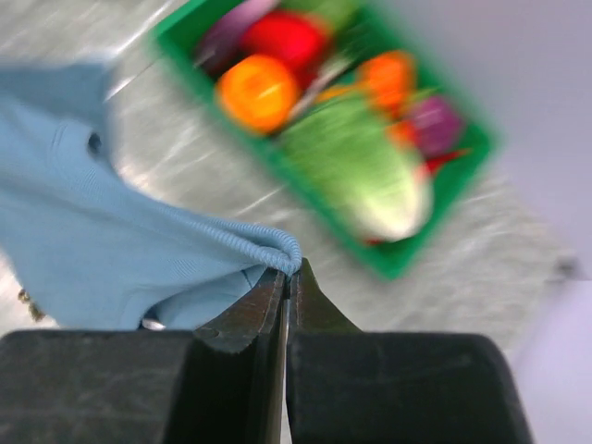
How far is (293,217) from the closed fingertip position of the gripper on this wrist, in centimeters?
29.8

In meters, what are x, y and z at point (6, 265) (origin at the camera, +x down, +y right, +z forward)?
(0.046, -0.298, 0.360)

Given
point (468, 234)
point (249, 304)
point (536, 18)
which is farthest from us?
point (468, 234)

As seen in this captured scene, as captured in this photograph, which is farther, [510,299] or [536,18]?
[510,299]

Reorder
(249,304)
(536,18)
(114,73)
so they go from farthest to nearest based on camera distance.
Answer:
(114,73) → (536,18) → (249,304)

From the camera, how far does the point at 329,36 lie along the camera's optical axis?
422mm

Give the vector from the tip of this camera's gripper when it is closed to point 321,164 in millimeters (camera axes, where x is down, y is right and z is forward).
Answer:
(-75, 24, 220)

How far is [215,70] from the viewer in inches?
16.05

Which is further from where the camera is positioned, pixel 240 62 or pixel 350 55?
pixel 350 55

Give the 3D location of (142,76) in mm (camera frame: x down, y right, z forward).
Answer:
(-167, -186, 419)

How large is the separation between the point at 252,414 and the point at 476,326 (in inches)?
20.12

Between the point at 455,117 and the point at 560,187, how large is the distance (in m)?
0.173

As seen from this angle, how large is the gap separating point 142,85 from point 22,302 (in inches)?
10.37

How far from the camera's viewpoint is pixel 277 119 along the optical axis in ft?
1.311

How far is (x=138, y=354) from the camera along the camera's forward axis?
3.3cm

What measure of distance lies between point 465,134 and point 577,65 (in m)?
0.143

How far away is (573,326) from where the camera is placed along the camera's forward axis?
50.9 centimetres

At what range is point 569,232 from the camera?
0.519 m

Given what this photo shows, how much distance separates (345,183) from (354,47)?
8.26 inches

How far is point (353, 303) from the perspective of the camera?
45.2 cm

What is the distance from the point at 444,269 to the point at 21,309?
0.492m

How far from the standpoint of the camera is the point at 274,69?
401mm

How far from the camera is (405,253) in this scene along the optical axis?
1.356ft

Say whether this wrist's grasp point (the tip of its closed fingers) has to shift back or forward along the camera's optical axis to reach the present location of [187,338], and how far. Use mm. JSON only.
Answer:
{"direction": "back", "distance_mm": 115}

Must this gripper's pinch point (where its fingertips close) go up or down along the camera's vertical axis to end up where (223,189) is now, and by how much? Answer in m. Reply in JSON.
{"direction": "up", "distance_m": 0.055}

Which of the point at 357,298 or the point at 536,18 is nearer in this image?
the point at 536,18

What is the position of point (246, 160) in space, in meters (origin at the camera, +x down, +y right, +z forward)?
(-0.072, -0.068, 0.440)
